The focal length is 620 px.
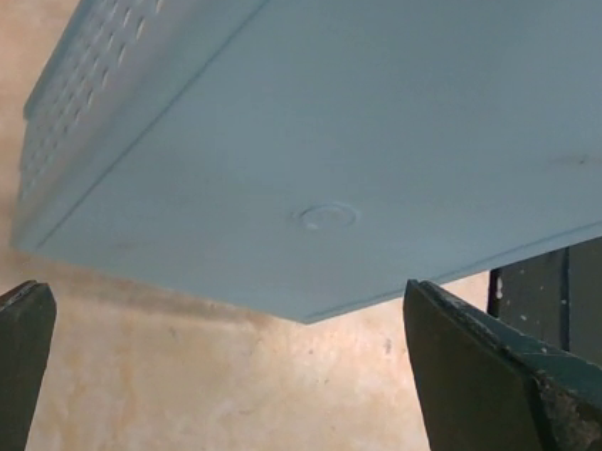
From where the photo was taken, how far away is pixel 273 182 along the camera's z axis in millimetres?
221

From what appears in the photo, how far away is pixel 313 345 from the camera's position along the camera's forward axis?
0.44 m

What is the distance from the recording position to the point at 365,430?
42.8 centimetres

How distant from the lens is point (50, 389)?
0.36 metres

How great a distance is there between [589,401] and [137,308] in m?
0.35

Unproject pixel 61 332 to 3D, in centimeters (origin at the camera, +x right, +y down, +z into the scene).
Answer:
(-15.4, 6.9, 38.0)

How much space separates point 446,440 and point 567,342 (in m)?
0.43

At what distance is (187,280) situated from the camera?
313mm

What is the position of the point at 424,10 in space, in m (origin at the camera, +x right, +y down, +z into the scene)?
(0.028, -0.050, 0.148)

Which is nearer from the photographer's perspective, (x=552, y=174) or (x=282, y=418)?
(x=552, y=174)

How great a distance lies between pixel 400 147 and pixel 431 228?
6.2 cm

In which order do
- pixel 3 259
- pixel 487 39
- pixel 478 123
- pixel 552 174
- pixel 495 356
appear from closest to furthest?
pixel 495 356
pixel 487 39
pixel 478 123
pixel 552 174
pixel 3 259

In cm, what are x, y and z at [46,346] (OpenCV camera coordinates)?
(-6.0, 2.8, 13.8)

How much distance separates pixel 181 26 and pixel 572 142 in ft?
0.40

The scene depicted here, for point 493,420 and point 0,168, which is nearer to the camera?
point 493,420

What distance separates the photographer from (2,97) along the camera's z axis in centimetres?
42.7

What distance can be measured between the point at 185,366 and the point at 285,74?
277 mm

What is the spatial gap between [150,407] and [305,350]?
0.376 feet

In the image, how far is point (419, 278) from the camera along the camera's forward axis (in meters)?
0.31

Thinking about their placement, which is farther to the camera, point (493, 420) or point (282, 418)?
point (282, 418)

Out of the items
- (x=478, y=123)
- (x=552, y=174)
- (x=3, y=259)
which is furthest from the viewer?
(x=3, y=259)

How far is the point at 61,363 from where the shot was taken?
372 millimetres

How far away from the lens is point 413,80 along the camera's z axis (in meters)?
0.17
